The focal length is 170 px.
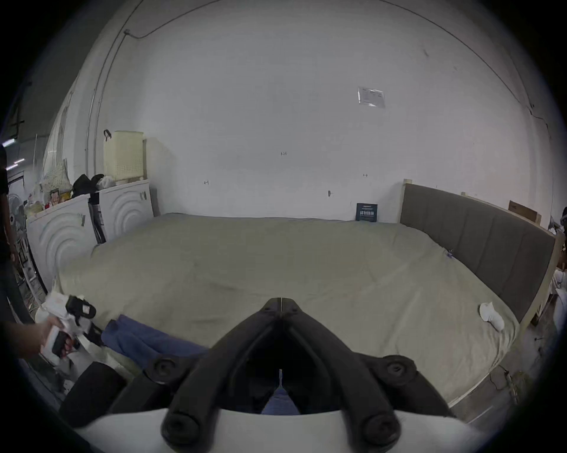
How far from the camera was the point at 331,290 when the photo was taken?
0.464 meters

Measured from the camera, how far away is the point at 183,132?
114.6cm

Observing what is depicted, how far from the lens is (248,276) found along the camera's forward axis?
1.723 ft

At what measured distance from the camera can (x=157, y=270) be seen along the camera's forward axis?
1.656ft

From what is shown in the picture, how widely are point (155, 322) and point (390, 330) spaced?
0.587 m

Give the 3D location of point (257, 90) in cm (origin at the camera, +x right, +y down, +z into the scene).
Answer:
(-19.8, -104.5, 99.2)

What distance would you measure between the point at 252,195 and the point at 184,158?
2.359ft

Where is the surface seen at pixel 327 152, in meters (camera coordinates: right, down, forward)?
(0.311, -0.536, 1.103)

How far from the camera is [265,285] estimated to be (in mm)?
487

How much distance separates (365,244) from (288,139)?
2.887ft

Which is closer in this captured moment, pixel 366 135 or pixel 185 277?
pixel 185 277

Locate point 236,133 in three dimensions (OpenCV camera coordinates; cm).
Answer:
(-35.6, -71.5, 112.3)

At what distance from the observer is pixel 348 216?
1.228m

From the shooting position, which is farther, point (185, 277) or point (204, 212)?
point (204, 212)

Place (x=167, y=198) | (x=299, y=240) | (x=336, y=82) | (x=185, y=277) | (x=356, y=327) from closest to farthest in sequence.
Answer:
1. (x=356, y=327)
2. (x=185, y=277)
3. (x=299, y=240)
4. (x=336, y=82)
5. (x=167, y=198)

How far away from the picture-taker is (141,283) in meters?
0.425

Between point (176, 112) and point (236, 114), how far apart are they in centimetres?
63.2

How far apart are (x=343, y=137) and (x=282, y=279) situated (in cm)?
106.6

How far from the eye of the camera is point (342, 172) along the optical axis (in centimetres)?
113.7

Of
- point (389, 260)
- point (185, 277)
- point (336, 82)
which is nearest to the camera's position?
point (185, 277)

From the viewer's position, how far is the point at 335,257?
0.648m

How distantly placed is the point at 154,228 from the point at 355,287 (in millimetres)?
1230

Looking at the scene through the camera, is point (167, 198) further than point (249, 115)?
Yes
